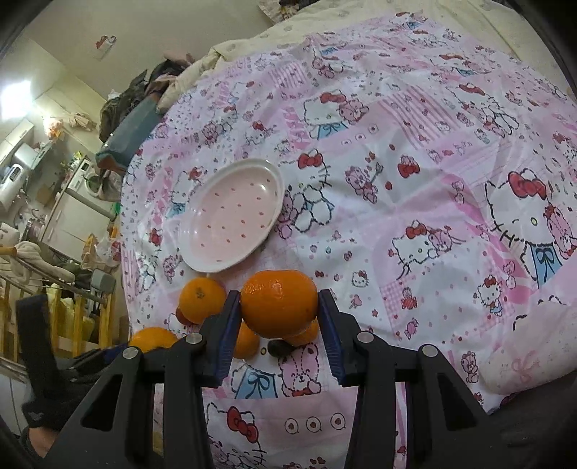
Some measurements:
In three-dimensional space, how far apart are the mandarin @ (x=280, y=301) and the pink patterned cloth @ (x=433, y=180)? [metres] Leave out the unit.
0.222
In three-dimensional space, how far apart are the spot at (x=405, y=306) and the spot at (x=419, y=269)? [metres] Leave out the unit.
0.036
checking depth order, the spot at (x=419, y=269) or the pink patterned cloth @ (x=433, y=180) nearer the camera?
spot at (x=419, y=269)
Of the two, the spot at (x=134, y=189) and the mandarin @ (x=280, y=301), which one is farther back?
spot at (x=134, y=189)
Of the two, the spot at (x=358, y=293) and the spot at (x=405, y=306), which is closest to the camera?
spot at (x=405, y=306)
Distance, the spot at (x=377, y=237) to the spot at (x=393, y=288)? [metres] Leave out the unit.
0.060
